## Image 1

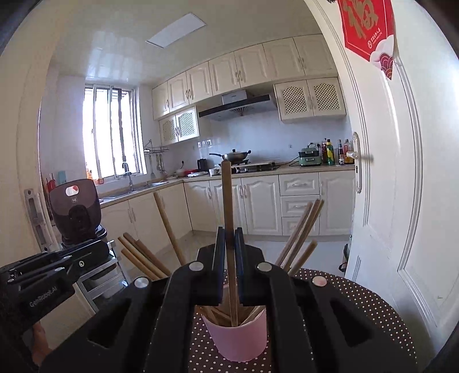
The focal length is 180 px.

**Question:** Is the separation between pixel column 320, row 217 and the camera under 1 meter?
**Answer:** No.

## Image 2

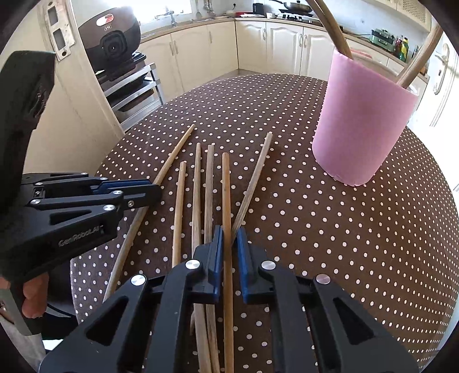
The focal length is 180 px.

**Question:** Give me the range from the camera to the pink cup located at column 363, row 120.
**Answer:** 0.1 meters.

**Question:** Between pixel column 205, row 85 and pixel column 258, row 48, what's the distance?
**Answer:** 1.8 meters.

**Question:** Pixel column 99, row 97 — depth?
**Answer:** 0.2 meters.

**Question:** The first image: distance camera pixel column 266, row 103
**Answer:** 1.7 meters.

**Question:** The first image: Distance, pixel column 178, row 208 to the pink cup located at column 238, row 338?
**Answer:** 2.0 meters.

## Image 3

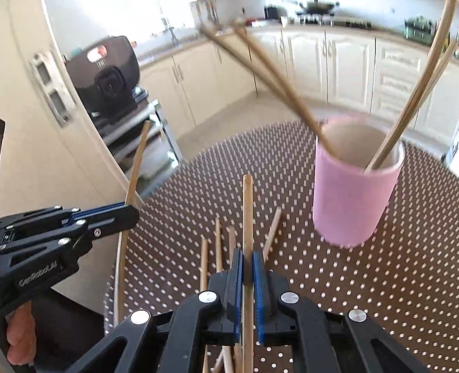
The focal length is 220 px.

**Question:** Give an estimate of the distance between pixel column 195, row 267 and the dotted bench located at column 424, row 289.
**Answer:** 0.2 meters.

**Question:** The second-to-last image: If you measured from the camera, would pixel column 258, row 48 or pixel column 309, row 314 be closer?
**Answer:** Pixel column 309, row 314.

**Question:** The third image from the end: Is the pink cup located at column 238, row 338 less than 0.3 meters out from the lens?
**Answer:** Yes.

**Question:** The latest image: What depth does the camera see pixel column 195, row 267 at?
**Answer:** 0.2 meters.

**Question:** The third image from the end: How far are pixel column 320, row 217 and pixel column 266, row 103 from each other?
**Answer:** 1.3 meters.

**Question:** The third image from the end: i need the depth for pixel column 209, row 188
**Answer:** 2.0 meters.

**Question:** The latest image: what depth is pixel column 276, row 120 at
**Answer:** 1.7 meters.

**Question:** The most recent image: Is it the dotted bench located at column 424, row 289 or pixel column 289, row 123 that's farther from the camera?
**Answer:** Pixel column 289, row 123.

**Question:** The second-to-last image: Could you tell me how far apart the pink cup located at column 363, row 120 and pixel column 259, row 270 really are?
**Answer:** 0.1 meters.

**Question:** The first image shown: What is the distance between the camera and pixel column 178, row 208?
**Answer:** 2.1 meters.

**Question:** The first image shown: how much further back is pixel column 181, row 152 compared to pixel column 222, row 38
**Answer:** 1.3 meters.

